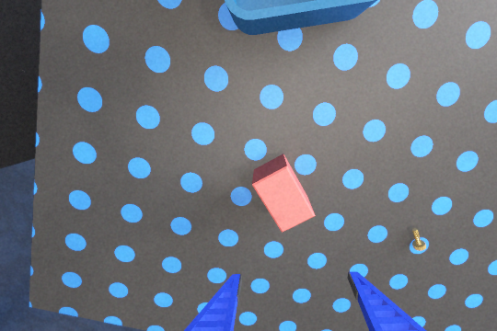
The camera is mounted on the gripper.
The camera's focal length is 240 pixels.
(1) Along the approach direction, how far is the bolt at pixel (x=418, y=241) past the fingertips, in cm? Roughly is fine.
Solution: about 10 cm
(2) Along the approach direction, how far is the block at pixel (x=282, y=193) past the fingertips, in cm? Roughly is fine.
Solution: about 7 cm
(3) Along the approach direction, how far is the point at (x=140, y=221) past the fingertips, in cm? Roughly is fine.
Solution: about 11 cm
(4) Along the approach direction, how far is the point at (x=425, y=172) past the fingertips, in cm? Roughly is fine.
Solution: about 11 cm
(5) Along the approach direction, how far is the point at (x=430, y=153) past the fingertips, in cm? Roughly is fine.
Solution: about 11 cm
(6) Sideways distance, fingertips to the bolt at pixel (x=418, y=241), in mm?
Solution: 137 mm to the right
